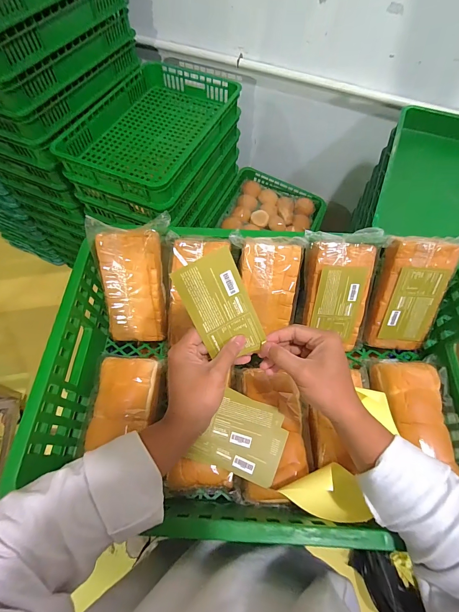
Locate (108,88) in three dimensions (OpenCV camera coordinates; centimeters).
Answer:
(-42.3, -76.1, 105.9)

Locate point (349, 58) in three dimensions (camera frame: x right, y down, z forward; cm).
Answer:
(42.9, -88.2, 108.0)

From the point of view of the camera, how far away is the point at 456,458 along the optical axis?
0.421m

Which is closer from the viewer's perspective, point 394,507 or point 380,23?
point 394,507

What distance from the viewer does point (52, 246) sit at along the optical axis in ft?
5.232

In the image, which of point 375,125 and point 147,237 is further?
point 375,125

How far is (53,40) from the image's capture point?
2.790ft

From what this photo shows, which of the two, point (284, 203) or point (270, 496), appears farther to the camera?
point (284, 203)

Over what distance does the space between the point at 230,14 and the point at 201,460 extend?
1.472 m

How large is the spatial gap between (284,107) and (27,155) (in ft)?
3.371

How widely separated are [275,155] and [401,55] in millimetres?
615

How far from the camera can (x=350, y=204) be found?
1.489 meters

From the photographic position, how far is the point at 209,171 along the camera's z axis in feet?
3.629

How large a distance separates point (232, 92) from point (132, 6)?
51.7cm

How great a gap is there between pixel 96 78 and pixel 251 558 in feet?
4.359

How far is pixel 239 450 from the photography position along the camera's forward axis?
1.337ft

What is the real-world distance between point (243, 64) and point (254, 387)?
1.324 meters

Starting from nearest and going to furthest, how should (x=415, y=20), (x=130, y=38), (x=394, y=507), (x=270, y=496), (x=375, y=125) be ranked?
(x=394, y=507) < (x=270, y=496) < (x=415, y=20) < (x=130, y=38) < (x=375, y=125)

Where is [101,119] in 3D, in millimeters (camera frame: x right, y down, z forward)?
(-448, -654, 1061)

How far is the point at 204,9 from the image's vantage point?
3.724ft

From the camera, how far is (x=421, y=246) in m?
0.432

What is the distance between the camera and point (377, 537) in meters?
0.314

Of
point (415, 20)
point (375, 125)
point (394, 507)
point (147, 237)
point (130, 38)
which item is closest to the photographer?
point (394, 507)
